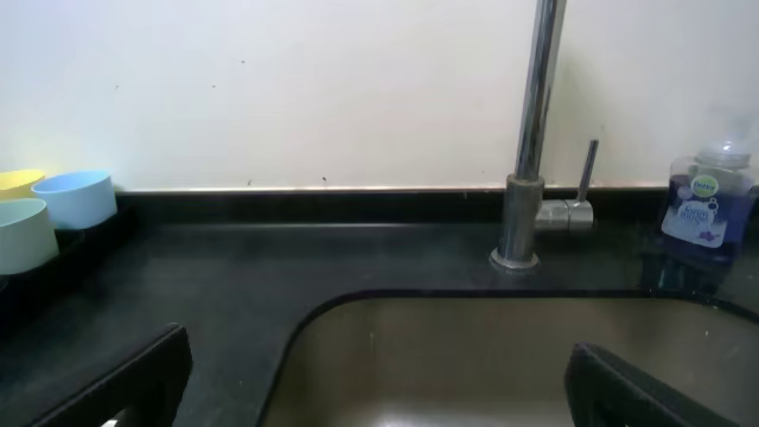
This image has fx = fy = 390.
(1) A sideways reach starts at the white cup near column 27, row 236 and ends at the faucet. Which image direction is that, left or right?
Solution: Right
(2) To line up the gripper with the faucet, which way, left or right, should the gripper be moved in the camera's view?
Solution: Right
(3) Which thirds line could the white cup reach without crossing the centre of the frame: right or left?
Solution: Left
